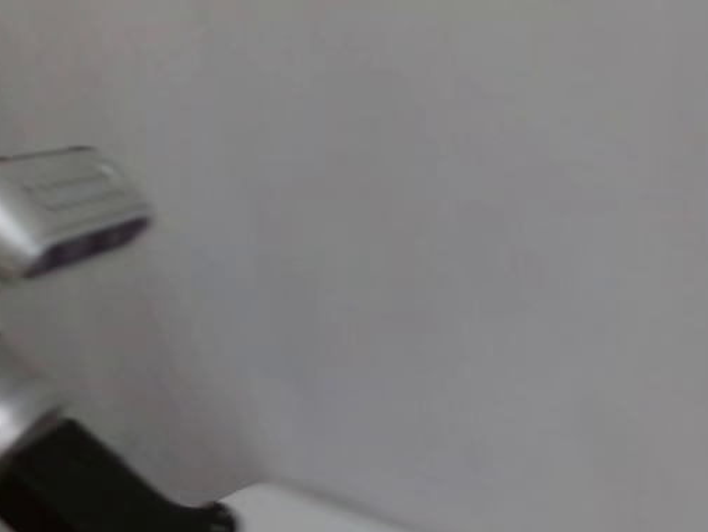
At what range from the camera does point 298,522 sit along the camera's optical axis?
75.9 centimetres

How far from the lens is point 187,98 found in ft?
2.36

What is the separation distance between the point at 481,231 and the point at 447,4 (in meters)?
0.14

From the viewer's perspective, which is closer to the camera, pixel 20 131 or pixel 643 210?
pixel 643 210

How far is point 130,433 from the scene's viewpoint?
1083mm

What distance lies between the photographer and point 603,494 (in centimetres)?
52.0

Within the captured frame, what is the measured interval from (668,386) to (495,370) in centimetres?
12.7

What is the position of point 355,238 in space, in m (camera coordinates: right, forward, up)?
(0.001, 0.633, 0.021)

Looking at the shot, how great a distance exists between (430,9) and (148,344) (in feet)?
1.87

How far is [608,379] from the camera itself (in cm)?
49.0

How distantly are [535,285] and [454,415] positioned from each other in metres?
0.14

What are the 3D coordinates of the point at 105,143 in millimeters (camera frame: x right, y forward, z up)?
(-247, 838, 122)

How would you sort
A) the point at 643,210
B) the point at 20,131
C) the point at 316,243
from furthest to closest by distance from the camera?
the point at 20,131 > the point at 316,243 > the point at 643,210

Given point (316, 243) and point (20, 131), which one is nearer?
point (316, 243)

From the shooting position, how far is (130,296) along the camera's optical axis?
92.0 centimetres

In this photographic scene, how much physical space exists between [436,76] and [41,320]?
83.9cm

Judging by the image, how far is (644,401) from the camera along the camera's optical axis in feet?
1.56

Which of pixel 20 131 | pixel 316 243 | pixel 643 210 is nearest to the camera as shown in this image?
pixel 643 210

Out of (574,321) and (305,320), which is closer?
(574,321)

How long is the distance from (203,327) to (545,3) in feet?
1.71

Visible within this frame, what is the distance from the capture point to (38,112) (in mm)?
896

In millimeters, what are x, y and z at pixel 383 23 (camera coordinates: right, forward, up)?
(18, 534, 153)

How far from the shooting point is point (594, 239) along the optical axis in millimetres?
465
